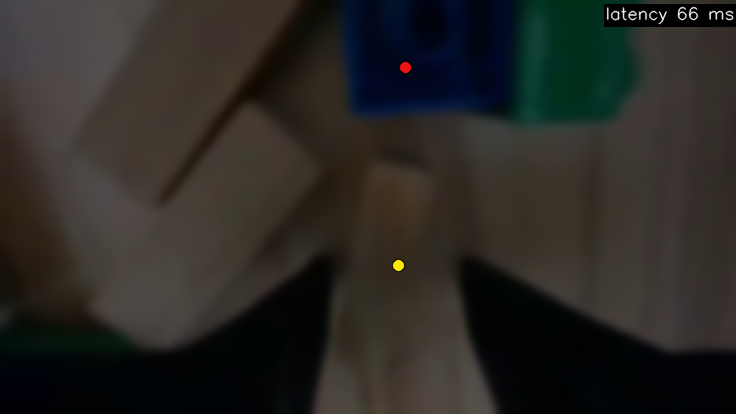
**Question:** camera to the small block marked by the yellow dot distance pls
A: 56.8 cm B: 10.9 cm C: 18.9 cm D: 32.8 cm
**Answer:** B: 10.9 cm

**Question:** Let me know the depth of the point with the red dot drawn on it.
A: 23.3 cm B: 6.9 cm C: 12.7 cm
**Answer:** B: 6.9 cm

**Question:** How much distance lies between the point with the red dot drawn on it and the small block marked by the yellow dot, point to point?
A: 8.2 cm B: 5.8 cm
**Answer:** B: 5.8 cm

